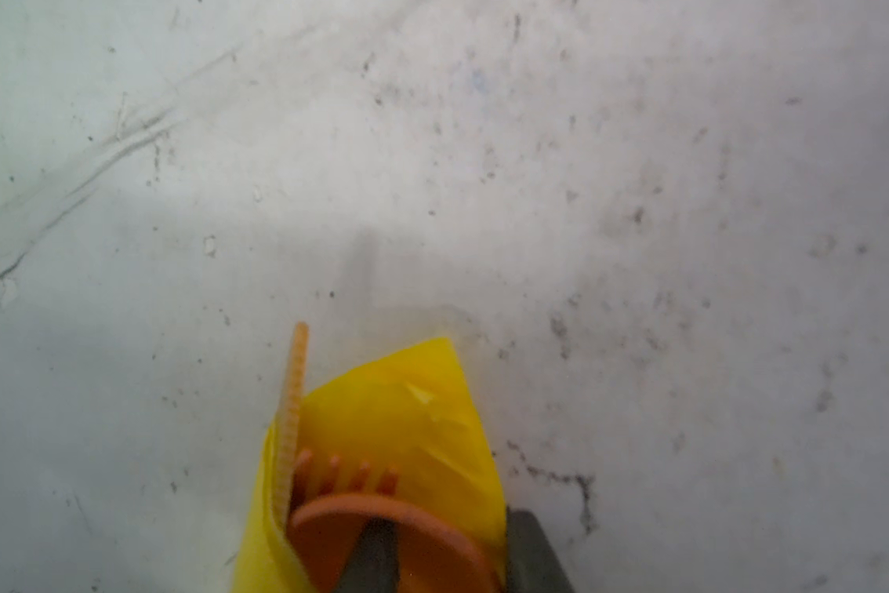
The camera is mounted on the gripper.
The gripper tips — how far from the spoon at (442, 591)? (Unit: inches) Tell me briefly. Something like 0.3 inches.
